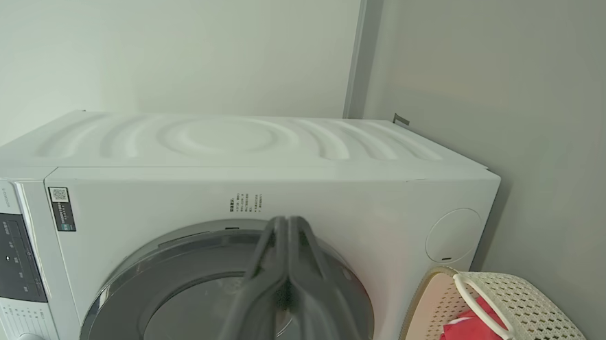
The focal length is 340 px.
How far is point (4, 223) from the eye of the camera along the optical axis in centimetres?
36.5

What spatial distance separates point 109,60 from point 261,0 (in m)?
0.413

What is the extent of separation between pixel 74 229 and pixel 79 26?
633 mm

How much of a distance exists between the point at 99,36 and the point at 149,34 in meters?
0.118

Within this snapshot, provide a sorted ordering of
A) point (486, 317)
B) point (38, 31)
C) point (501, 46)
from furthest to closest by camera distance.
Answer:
point (38, 31), point (501, 46), point (486, 317)

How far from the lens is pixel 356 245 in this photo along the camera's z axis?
511 millimetres

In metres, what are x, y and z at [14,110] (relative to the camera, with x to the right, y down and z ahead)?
(-0.748, -0.159, 0.810)

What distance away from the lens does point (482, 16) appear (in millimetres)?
626

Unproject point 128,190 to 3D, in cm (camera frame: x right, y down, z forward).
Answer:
(-20.8, 2.5, 38.5)

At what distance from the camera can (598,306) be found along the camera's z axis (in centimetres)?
41.6

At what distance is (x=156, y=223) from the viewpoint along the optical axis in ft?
1.327

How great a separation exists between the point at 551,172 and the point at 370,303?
0.316m

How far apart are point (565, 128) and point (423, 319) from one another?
1.191 feet

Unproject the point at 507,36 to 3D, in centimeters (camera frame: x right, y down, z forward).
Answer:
(32.3, -21.1, 57.2)

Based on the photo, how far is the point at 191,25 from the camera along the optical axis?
85.2 centimetres

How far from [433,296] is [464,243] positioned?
0.101 metres

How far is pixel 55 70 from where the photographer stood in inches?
31.70

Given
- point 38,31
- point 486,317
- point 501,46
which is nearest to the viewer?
point 486,317

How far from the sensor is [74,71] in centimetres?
81.7

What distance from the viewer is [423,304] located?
57.1cm

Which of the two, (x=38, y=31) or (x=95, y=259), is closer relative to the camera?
(x=95, y=259)

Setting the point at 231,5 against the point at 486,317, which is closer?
the point at 486,317

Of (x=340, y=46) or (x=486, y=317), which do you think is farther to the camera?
(x=340, y=46)
